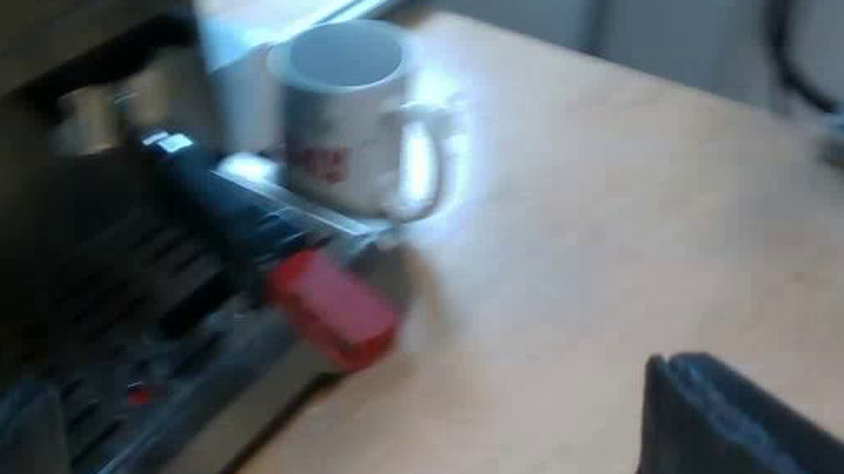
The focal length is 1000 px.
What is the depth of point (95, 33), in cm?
31.3
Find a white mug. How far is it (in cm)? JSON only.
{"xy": [344, 72], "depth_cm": 61.6}
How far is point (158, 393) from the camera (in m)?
0.426
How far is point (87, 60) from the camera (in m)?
0.377
